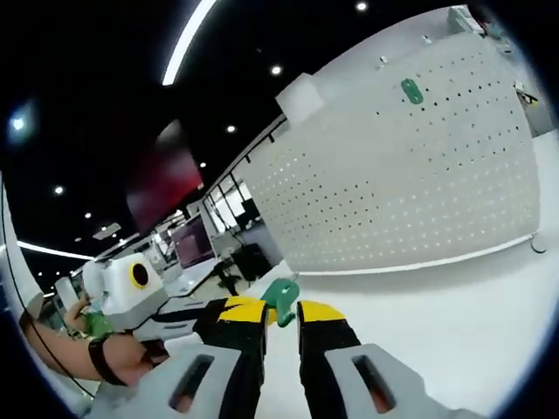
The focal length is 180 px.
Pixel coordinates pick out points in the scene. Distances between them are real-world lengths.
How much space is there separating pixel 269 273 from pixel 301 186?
16.27 inches

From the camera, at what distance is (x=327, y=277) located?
1.546 feet

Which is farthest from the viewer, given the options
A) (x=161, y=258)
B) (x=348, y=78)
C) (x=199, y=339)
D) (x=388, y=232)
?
(x=161, y=258)

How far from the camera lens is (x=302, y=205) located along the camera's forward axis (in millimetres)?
444

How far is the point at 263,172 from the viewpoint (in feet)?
1.579

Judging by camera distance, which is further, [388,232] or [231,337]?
[388,232]

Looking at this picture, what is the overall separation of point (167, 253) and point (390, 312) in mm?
5723

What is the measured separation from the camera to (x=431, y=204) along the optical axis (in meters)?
0.243

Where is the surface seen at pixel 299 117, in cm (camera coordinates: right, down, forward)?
(26.6, -155.7, 262.8)

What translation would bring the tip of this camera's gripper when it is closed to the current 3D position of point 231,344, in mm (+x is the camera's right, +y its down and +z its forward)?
(-31, -5, -70)

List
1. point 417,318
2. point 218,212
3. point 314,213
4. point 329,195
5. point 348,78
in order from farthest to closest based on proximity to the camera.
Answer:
1. point 218,212
2. point 348,78
3. point 314,213
4. point 329,195
5. point 417,318

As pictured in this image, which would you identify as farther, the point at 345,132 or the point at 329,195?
the point at 329,195

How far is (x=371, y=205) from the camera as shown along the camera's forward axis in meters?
0.326

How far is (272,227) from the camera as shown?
556 millimetres

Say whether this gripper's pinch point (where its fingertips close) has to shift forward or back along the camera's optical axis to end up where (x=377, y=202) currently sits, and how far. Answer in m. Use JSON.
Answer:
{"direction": "forward", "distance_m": 0.187}

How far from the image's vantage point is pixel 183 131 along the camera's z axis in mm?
622

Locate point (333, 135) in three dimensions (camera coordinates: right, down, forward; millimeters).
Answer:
(96, -151, 316)

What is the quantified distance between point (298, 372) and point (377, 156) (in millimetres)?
383

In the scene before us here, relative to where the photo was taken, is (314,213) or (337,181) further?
(314,213)

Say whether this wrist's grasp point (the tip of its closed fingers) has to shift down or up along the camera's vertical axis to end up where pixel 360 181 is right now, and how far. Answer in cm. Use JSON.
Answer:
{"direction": "up", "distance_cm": 12.0}

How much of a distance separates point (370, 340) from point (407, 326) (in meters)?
0.061

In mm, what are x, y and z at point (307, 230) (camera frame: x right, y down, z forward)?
(65, 37, 466)

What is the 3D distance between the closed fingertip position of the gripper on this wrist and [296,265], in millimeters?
447

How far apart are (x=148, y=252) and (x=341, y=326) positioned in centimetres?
651.4

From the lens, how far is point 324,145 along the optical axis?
338mm

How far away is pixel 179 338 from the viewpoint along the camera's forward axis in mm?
101

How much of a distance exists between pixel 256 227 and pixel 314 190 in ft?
7.590
